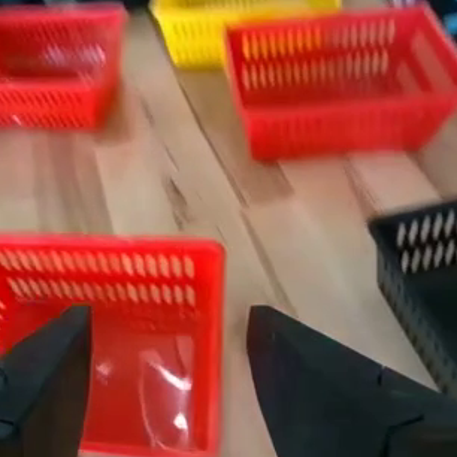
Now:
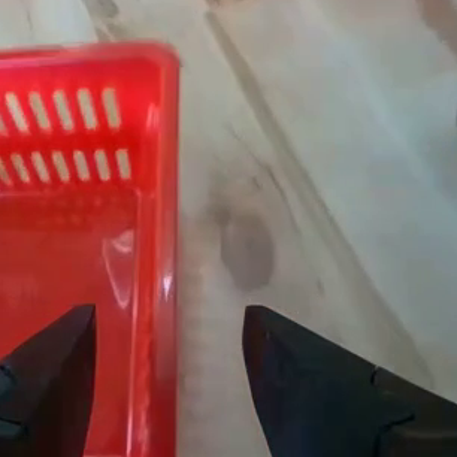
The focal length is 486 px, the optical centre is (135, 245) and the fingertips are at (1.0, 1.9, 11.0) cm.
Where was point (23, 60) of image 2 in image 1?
[151, 243]
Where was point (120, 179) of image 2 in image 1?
[188, 306]
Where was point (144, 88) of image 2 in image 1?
[207, 263]
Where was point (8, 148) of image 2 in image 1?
[127, 283]
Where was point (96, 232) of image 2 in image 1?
[172, 334]
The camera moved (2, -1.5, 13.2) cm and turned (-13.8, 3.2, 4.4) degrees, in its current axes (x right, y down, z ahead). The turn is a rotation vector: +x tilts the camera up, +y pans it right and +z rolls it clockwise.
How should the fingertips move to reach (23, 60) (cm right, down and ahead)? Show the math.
In image 1: (151, 243)
Lens distortion: small
With the camera's turn undone = (151, 243) rotated by (13.8, -3.2, -4.4) degrees = (119, 123)
Parallax in x = 119 - 23 = 96 px
Pixels from centre = 119 - 135 = -16 px
Depth = (focal length · move right - pixels from centre · move ahead) / parallax = (486 · 2 - (-16) · 13.2) / 96 = (972 - (-211.2)) / 96 = 1183.2 / 96 = 12.3 cm
Right of the camera = (x - centre x) · depth / focal length = (23 - 135) · 12.3 / 486 = -2.8 cm
Down from the camera = (y - centre y) · depth / focal length = (60 - 245) · 12.3 / 486 = -4.7 cm
From the fingertips = (right, down, depth) - fingertips = (-2.8, -4.7, 12.3) - (1.0, 1.9, 11.0) = (-3.8, -6.6, 1.3) cm
If I closed now, would that point be between the fingertips? no
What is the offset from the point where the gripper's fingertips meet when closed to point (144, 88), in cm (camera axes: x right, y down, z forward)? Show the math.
In image 1: (207, 263)
Lens distortion: small
With the camera's turn undone = (207, 263) rotated by (13.8, -3.2, -4.4) degrees = (177, 140)
Parallax in y = 140 - 88 = 52 px
Pixels from centre = 140 - 245 = -105 px
Depth = (focal length · move down - pixels from centre · move ahead) / parallax = (486 · (-1.5) - (-105) · 13.2) / 52 = (-729 - (-1386)) / 52 = 657 / 52 = 12.6 cm
Right of the camera = (x - centre x) · depth / focal length = (144 - 135) · 12.6 / 486 = 0.2 cm
Down from the camera = (y - centre y) · depth / focal length = (88 - 245) · 12.6 / 486 = -4.1 cm
From the fingertips = (right, down, depth) - fingertips = (0.2, -4.1, 12.6) - (1.0, 1.9, 11.0) = (-0.8, -6.0, 1.6) cm
If I closed now, would that point be between the fingertips? no
